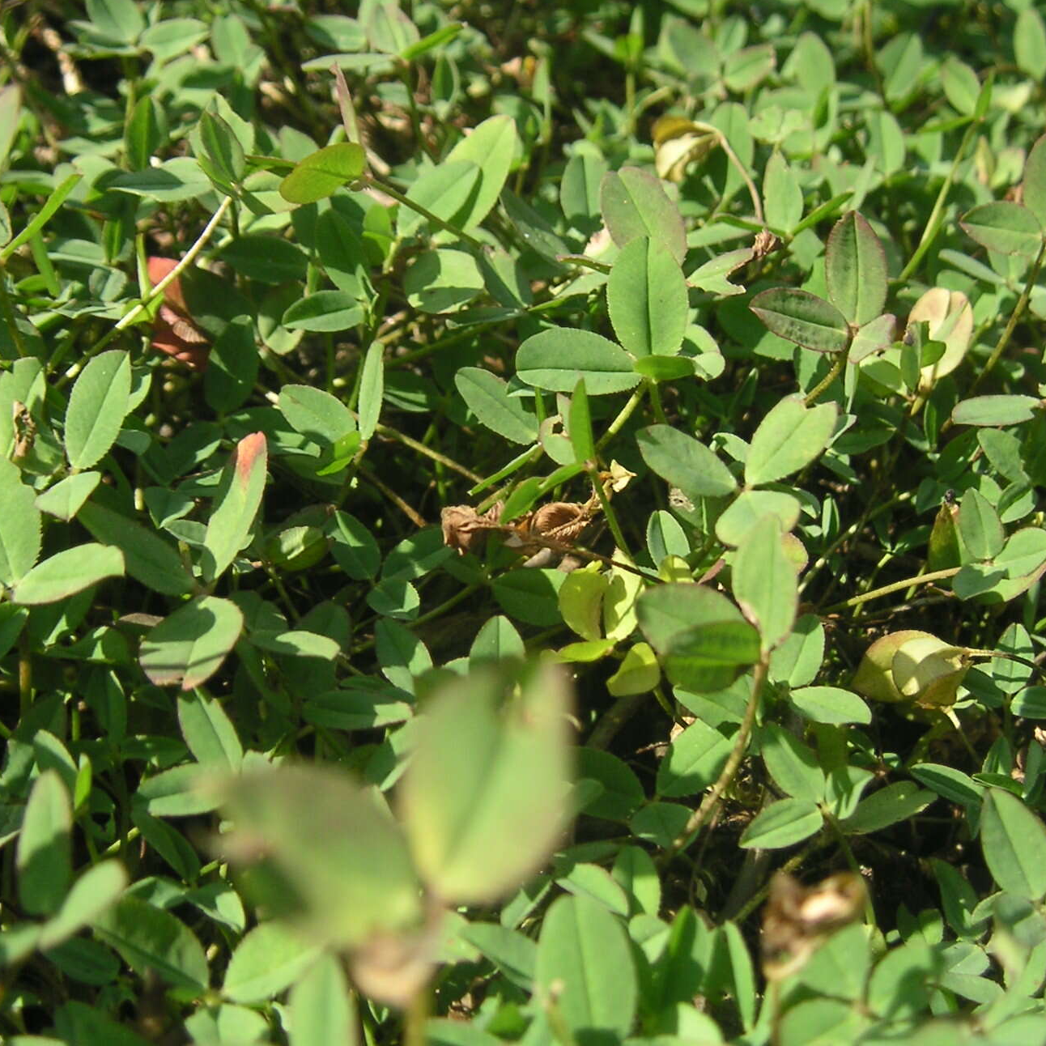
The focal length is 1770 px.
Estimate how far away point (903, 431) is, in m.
0.242
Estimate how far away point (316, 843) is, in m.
0.148
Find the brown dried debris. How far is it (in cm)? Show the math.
Location: (805, 919)
Edges: (763, 957), (856, 874)
Apparent size = √((856 - 763)² + (957 - 874)²) = 125 px
Actual size ≈ 1.2 cm
Distance = focal length × actual size / apparent size = 1770 × 1.2 / 125 = 17.0 cm
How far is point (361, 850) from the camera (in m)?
0.149
